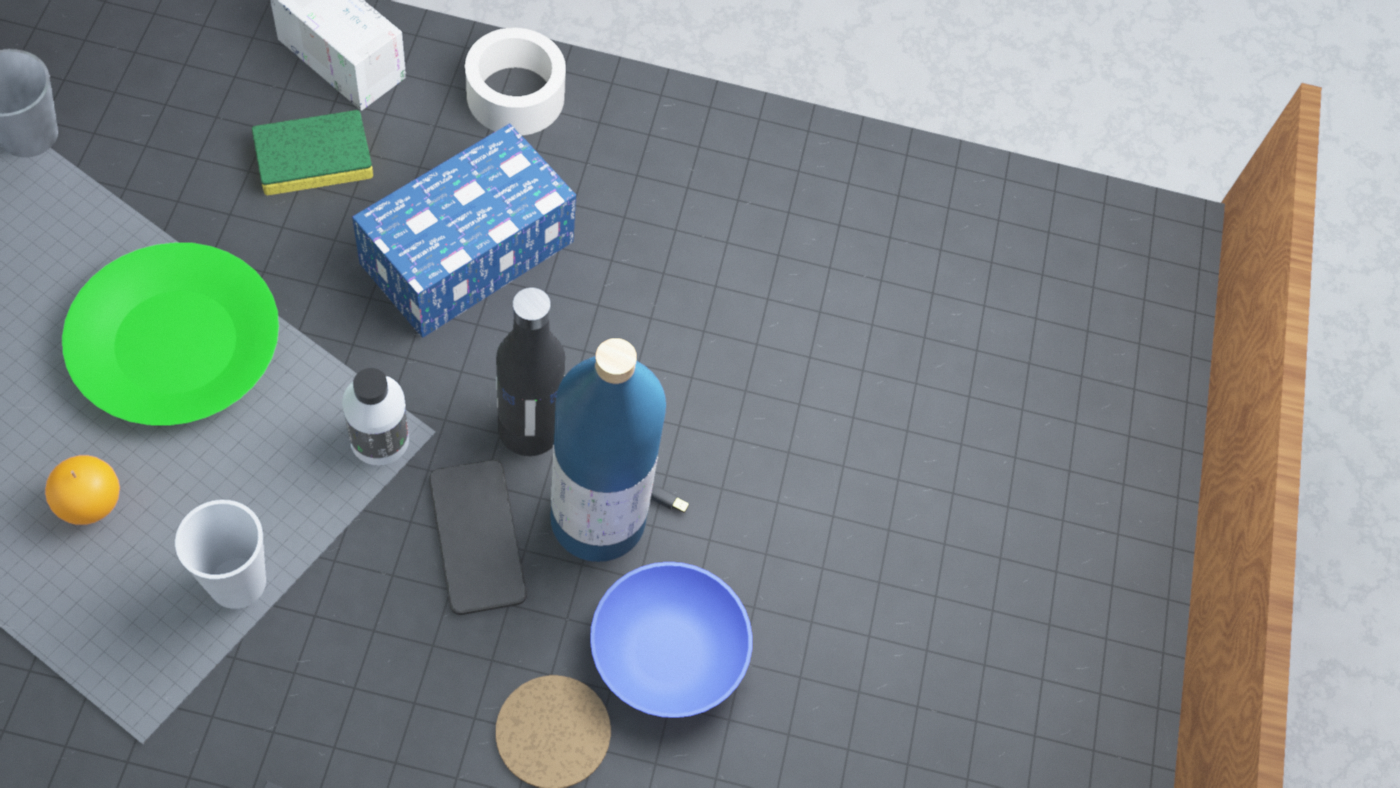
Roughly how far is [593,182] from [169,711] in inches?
26.05

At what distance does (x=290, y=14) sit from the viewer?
1663 mm

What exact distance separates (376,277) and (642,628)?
43.4 cm

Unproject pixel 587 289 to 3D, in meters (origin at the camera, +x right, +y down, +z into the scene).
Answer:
(-0.111, -0.103, 1.628)

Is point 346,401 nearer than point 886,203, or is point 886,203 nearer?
point 346,401

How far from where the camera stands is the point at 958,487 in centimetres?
156.8

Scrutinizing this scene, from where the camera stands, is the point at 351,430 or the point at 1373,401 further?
the point at 1373,401

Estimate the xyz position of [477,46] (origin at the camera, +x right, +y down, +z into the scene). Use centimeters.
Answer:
(-22.9, -35.7, 169.2)

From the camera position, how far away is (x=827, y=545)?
60.11 inches

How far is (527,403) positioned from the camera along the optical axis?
1442 millimetres

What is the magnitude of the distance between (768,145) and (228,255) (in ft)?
1.841

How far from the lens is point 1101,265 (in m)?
1.701

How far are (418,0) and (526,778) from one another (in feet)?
4.912

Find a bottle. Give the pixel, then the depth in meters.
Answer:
(529,377), 1.408 meters

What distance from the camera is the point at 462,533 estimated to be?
4.882 feet

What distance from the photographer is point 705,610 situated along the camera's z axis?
147.4 cm

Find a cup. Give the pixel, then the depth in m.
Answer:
[19,93], 1.629 m

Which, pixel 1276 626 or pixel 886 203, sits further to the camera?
pixel 886 203

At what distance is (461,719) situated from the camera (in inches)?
55.84
